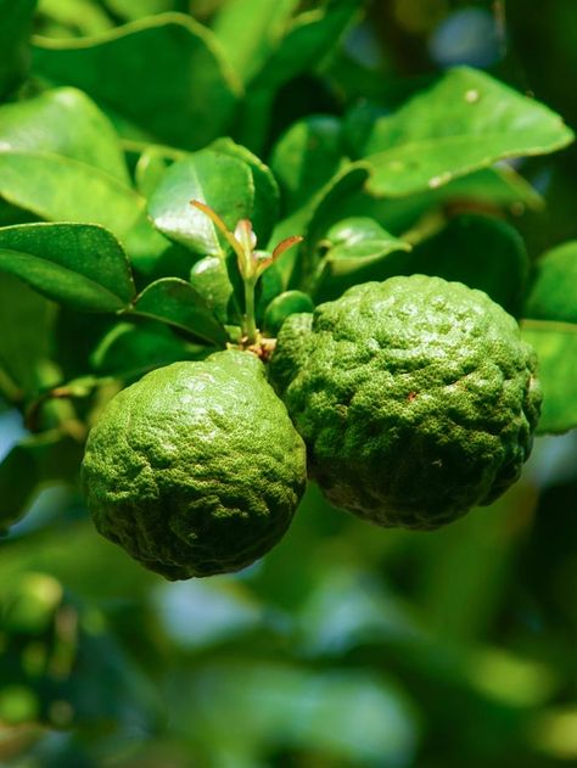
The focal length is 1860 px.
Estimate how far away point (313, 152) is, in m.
0.48
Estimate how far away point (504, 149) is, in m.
0.47
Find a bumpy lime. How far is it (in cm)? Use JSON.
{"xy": [410, 399], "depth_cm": 39.7}
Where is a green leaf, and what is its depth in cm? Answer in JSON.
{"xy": [458, 133], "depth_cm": 48.4}
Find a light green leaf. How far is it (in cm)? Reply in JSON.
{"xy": [151, 77], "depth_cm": 49.5}
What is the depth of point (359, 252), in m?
0.44
